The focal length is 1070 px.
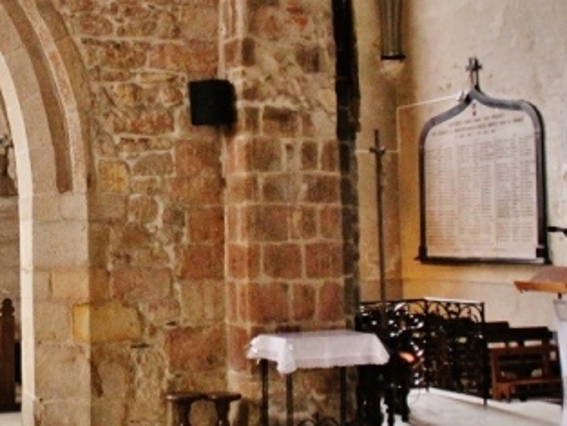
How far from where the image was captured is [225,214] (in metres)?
6.24

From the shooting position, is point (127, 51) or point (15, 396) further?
point (15, 396)

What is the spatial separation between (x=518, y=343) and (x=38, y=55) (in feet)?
15.2

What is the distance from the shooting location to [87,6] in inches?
234

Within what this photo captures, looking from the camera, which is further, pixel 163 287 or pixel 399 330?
pixel 399 330

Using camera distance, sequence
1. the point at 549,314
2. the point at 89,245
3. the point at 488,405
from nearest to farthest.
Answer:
the point at 89,245 → the point at 488,405 → the point at 549,314

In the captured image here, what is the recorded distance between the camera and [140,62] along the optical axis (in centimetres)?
607

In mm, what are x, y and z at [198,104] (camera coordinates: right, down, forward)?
(-482, -618, 6050)

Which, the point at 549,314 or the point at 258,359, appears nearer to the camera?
the point at 258,359

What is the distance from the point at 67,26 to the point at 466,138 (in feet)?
20.0

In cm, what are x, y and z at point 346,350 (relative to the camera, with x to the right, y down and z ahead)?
(32, 72, 571)

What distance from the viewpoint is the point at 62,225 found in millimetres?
5943

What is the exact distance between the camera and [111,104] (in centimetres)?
599

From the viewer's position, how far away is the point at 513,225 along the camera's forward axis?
10.5 m

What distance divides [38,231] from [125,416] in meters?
1.15

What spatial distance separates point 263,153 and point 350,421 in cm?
158

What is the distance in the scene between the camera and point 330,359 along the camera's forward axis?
18.5ft

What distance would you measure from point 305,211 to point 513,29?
4.98m

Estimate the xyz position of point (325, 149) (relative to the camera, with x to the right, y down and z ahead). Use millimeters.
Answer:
(236, -367, 6234)

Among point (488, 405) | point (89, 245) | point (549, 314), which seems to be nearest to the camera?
point (89, 245)

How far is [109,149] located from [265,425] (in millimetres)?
1745

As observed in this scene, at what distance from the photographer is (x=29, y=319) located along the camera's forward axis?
6009 millimetres

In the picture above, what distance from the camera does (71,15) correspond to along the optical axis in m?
5.90
